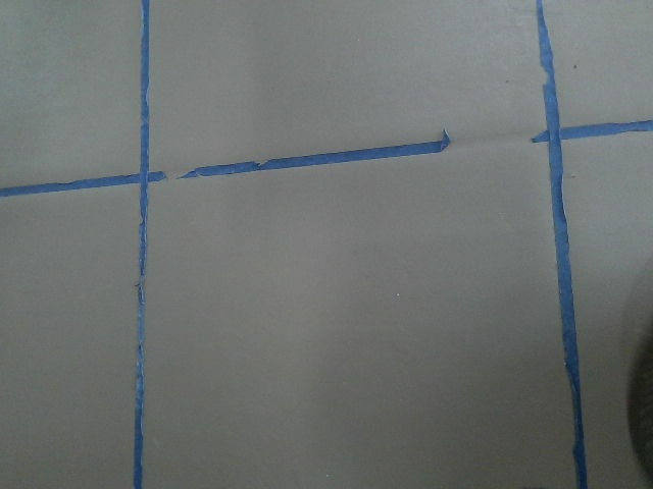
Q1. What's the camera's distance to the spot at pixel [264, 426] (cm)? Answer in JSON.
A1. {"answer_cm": 43.4}

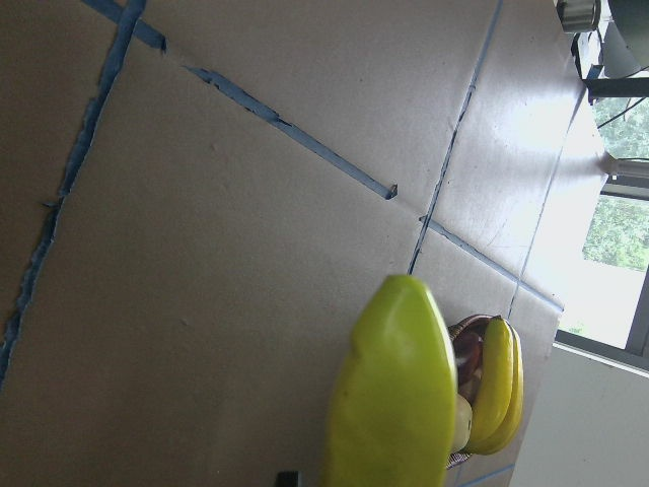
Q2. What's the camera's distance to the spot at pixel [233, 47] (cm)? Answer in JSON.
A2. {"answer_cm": 32.0}

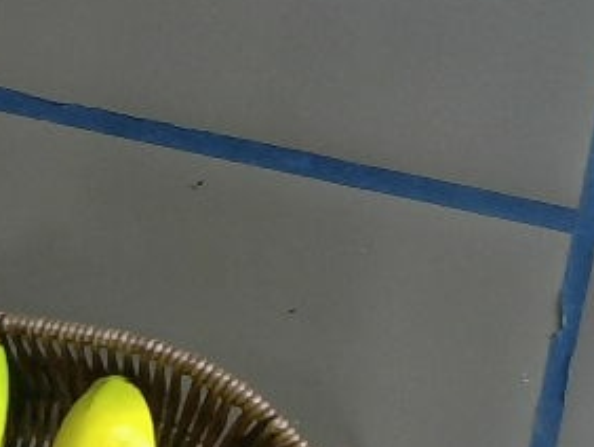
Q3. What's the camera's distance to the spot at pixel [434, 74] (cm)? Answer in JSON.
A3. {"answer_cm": 39.9}

